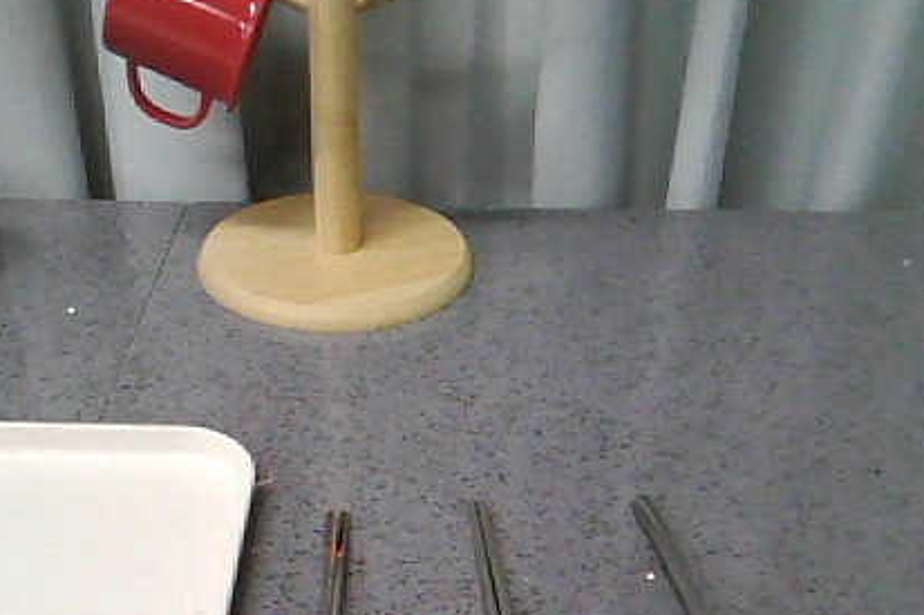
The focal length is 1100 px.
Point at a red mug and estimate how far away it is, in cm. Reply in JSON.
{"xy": [184, 16], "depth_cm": 51.2}
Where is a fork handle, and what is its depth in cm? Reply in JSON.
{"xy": [338, 519], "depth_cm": 43.0}
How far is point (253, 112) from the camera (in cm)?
68.0
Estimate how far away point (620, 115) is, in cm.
65.6
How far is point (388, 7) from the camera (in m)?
0.638
